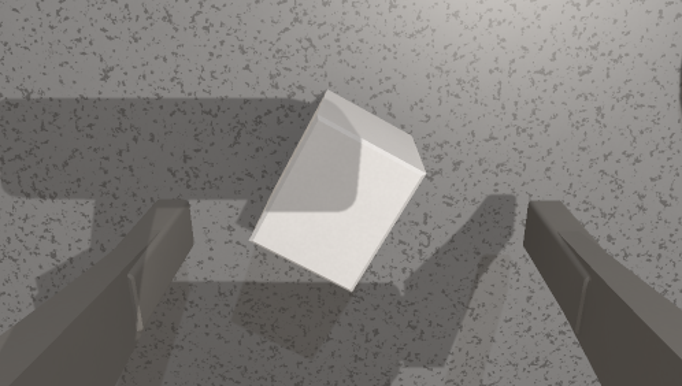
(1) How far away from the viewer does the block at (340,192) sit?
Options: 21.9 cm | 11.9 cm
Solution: 11.9 cm
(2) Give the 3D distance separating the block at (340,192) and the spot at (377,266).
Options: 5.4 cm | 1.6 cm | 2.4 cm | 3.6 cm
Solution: 5.4 cm
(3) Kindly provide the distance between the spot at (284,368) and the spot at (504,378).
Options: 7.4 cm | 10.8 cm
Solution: 7.4 cm
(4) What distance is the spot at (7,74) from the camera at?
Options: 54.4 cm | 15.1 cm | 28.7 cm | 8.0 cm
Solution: 15.1 cm
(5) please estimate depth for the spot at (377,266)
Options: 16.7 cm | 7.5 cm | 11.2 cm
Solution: 16.7 cm
